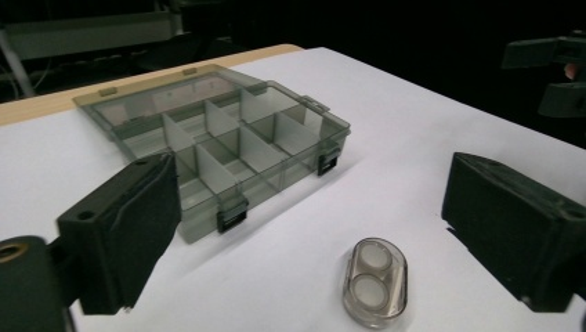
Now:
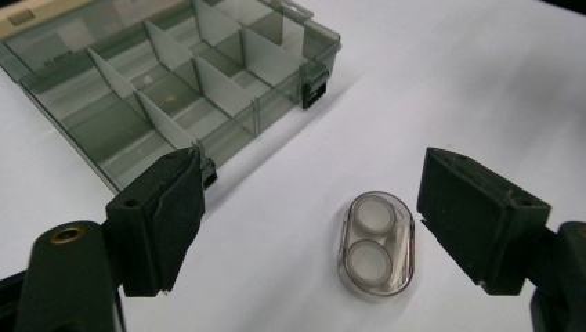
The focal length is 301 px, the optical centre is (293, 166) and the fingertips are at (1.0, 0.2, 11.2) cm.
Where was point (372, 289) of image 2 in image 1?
[372, 312]
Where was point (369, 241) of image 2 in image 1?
[370, 275]
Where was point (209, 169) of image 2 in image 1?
[244, 206]
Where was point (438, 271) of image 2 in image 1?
[429, 312]
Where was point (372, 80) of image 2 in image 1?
[373, 161]
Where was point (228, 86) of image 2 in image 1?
[264, 149]
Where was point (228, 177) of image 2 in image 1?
[255, 219]
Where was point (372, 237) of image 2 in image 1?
[373, 272]
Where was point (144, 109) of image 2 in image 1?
[196, 160]
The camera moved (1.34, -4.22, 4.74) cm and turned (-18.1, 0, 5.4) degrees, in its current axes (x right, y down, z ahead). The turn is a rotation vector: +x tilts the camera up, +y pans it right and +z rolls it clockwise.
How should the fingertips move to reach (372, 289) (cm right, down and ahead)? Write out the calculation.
In image 1: (372, 312)
Lens distortion: small
Without the rotation = (372, 312) rotated by (18.1, 0, -5.4) degrees = (373, 200)
Disparity in y = 200 − 289 = -89 px
Pixels from centre = 200 − 166 = 34 px
Depth = (focal length × move down − pixels from centre × move ahead) ÷ disparity = (301 × (-4.22) − 34 × 4.74) ÷ (-89) = (-1270.22 − 161.16) ÷ (-89) = -1431.38 ÷ (-89) = 16.1 cm
Right of the camera = (x − centre x) × depth ÷ focal length = (372 − 293) × 16.1 ÷ 301 = 4.2 cm
Down from the camera = (y − centre y) × depth ÷ focal length = (289 − 166) × 16.1 ÷ 301 = 6.6 cm
Offset = (right, down, depth) − fingertips = (4.2, 6.6, 16.1) − (1.0, 0.2, 11.2) = (3.2, 6.4, 4.9) cm
Between the fingers? no
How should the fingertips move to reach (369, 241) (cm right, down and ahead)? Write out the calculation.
In image 1: (370, 275)
Lens distortion: small
Without the rotation = (370, 275) rotated by (18.1, 0, -5.4) degrees = (371, 168)
Disparity in y = 168 − 241 = -73 px
Pixels from centre = 168 − 166 = 2 px
Depth = (focal length × move down − pixels from centre × move ahead) ÷ disparity = (301 × (-4.22) − 2 × 4.74) ÷ (-73) = (-1270.22 − 9.48) ÷ (-73) = -1279.7 ÷ (-73) = 17.5 cm
Right of the camera = (x − centre x) × depth ÷ focal length = (369 − 293) × 17.5 ÷ 301 = 4.4 cm
Down from the camera = (y − centre y) × depth ÷ focal length = (241 − 166) × 17.5 ÷ 301 = 4.4 cm
Offset = (right, down, depth) − fingertips = (4.4, 4.4, 17.5) − (1.0, 0.2, 11.2) = (3.4, 4.2, 6.3) cm
Between the fingers? no
